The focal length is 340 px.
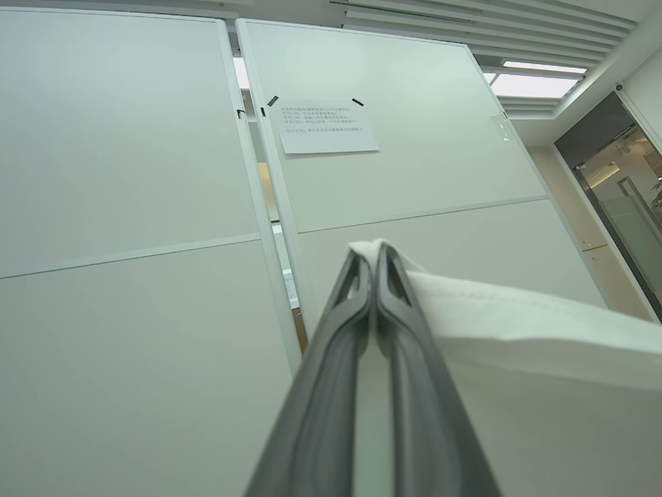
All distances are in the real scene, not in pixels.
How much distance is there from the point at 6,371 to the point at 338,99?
991mm

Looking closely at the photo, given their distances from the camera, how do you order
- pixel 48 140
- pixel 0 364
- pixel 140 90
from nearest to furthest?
1. pixel 0 364
2. pixel 48 140
3. pixel 140 90

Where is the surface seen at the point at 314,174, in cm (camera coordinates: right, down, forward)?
(-4.3, -20.2, 91.7)

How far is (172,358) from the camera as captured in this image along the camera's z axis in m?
0.70

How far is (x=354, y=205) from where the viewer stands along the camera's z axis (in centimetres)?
90.9

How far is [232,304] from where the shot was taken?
760 mm

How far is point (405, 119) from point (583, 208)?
3.44 meters

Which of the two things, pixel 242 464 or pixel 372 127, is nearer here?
pixel 242 464

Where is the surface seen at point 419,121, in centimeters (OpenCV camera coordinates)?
(29.0, -41.6, 107.3)

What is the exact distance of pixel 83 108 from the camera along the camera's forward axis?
83.8 cm

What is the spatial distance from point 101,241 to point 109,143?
0.817ft

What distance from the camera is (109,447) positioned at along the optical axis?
0.62 m

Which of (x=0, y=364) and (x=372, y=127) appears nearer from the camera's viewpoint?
(x=0, y=364)

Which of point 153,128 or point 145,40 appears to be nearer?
point 153,128

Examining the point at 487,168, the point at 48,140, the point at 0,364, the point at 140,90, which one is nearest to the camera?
the point at 0,364

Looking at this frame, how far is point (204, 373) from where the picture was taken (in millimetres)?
700

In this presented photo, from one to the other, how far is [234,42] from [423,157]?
695 millimetres

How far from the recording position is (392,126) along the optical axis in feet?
3.40

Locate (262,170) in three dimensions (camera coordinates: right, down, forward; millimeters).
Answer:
(-184, -210, 920)

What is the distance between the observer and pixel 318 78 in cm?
103.2

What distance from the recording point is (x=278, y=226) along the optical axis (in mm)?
871

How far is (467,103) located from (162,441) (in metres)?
1.29

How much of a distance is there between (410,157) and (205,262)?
65.3 cm
